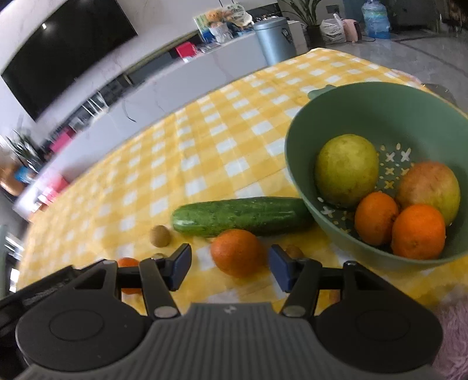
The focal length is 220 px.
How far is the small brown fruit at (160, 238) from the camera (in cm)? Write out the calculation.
Real size ≈ 2.7 cm
Endpoints: (160, 225), (160, 248)
Size in pixels = 248 - 225 = 23 px
Distance = focal length · real size / size in pixels = 220 · 2.7 / 23 = 25.8 cm
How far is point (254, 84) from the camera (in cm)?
44.0
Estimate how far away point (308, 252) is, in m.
0.185
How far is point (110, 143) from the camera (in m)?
1.574
